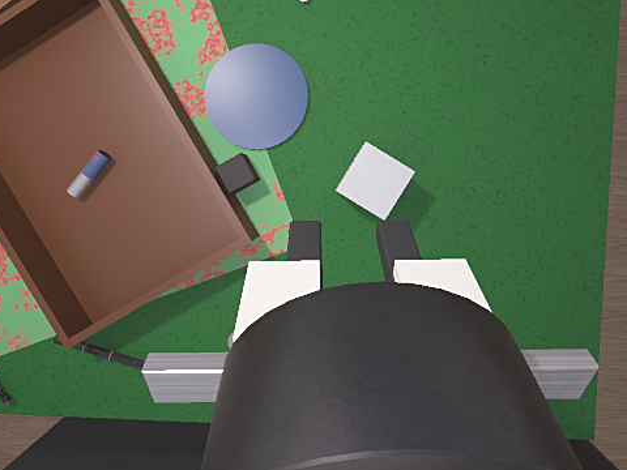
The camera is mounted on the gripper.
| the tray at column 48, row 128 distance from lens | 37.6 cm |
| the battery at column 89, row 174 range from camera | 36.6 cm |
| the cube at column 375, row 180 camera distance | 32.4 cm |
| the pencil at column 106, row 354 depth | 39.6 cm |
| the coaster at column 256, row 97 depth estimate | 36.2 cm |
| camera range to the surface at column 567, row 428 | 39.3 cm |
